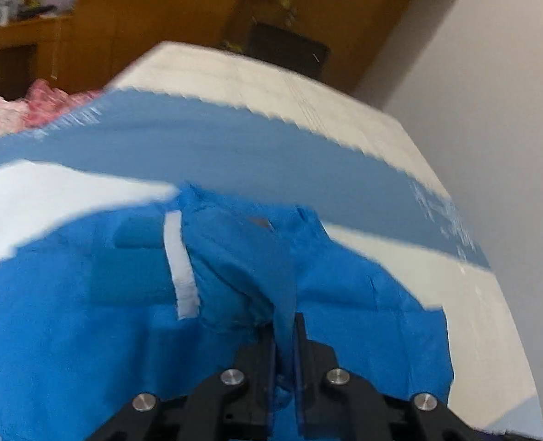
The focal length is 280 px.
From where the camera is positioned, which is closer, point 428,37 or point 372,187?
point 372,187

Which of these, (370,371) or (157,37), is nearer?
(370,371)

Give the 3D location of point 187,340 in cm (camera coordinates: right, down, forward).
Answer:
(-6.5, 8.9, 19.4)

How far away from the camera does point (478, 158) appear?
1032 millimetres

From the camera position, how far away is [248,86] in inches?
26.40

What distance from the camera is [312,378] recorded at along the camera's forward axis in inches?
2.82

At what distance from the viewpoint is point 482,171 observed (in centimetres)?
99.6

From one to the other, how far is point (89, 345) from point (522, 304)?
104.5 cm

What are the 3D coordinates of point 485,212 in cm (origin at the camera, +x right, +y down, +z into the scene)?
(88.0, -6.2, 92.4)

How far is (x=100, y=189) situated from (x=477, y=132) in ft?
4.845

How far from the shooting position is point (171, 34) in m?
1.472

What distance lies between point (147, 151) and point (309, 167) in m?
0.267

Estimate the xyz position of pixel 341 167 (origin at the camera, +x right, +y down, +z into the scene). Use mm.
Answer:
(133, -104, 529)

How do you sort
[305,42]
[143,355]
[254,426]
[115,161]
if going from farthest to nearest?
[305,42] > [115,161] > [143,355] > [254,426]

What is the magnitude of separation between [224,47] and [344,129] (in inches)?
59.03

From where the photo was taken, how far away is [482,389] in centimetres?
27.9

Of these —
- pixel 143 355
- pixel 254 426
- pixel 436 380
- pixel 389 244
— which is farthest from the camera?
pixel 389 244

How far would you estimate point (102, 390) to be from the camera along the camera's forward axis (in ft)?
0.487

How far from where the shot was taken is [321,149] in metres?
0.548

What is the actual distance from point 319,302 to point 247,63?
0.848 m

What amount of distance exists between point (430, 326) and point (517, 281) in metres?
0.714

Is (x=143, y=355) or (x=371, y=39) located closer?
(x=143, y=355)

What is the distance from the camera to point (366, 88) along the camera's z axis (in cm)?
231.0
